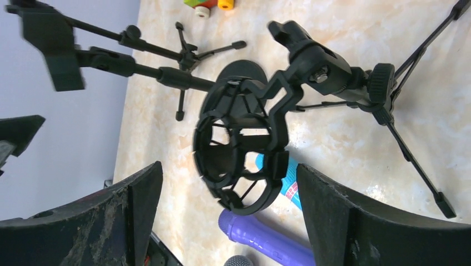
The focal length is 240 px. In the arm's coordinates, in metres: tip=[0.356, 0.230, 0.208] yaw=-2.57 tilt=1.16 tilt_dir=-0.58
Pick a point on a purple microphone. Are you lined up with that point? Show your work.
Purple microphone: at (247, 232)
Spot straight below the gripper: (234, 167)
Offset right in the picture ≈ -0.114 m, ignoring height (the point only appears right of the landing spot because of the viewpoint)
Offset up in the picture ≈ -0.091 m
Picture right, in the arm's axes = (cos(yaw), sin(yaw)) = (cos(-2.57), sin(-2.57)) = (-0.841, -0.541)
Picture up, in the arm's axes = (-sin(yaw), cos(yaw)) = (0.541, -0.841)
Move = offset right × picture right + offset up × picture up = -0.114 × (-0.841, -0.541) + (-0.091) × (0.541, -0.841) = (0.047, 0.138) m
New position = tip + move = (0.356, 0.230) + (0.047, 0.138) = (0.403, 0.368) m
Distance to move = √(0.047² + 0.138²) = 0.146 m
Lined up (within 0.02 m)? 0.146 ≥ 0.02, so no
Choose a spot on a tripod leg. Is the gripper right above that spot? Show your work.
Tripod leg: at (442, 202)
Spot straight below the gripper: (234, 167)
Offset right in the picture ≈ 0.094 m
Offset up in the picture ≈ -0.031 m
Picture right, in the arm's axes = (cos(yaw), sin(yaw)) = (cos(-2.57), sin(-2.57)) = (-0.841, -0.541)
Picture up, in the arm's axes = (-sin(yaw), cos(yaw)) = (0.541, -0.841)
Move = offset right × picture right + offset up × picture up = 0.094 × (-0.841, -0.541) + (-0.031) × (0.541, -0.841) = (-0.096, -0.025) m
New position = tip + move = (0.356, 0.230) + (-0.096, -0.025) = (0.260, 0.205) m
Distance to move = √((-0.096)² + (-0.025)²) = 0.099 m
Lined up (within 0.02 m)? 0.099 ≥ 0.02, so no
